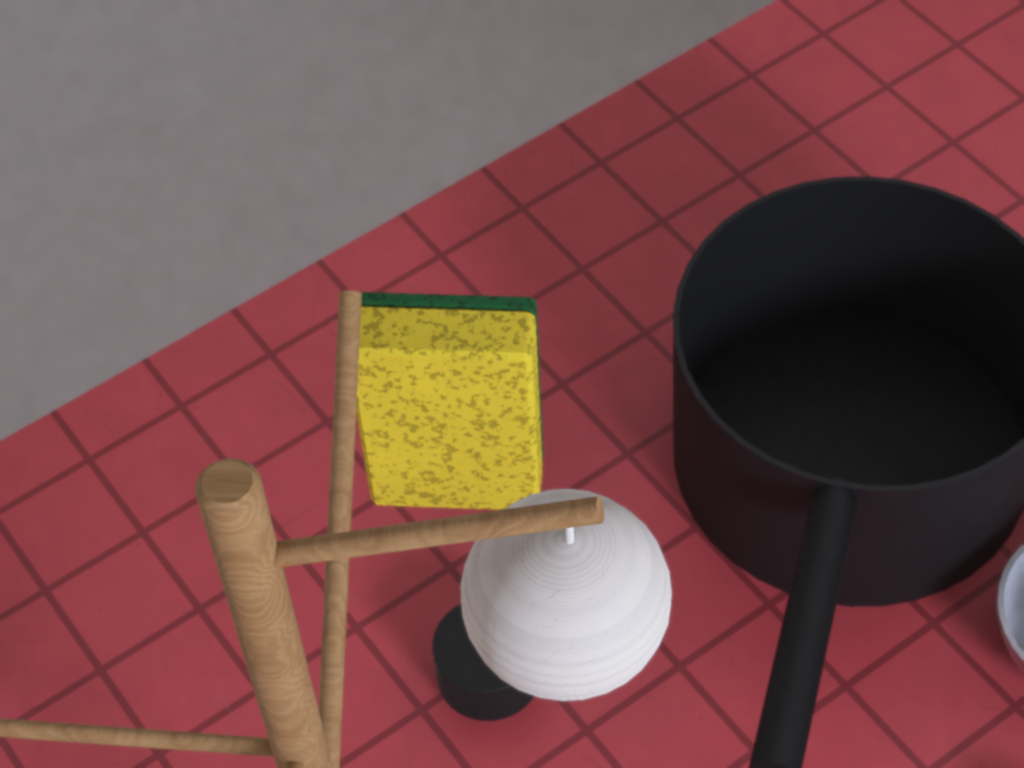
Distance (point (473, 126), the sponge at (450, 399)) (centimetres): 174.6
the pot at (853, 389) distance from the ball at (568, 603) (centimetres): 64.9
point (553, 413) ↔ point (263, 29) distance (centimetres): 154.5
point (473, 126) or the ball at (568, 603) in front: ball at (568, 603)
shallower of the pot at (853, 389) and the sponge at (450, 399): sponge
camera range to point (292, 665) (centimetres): 58.2
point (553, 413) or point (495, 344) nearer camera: point (495, 344)
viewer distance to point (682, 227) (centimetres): 122.7
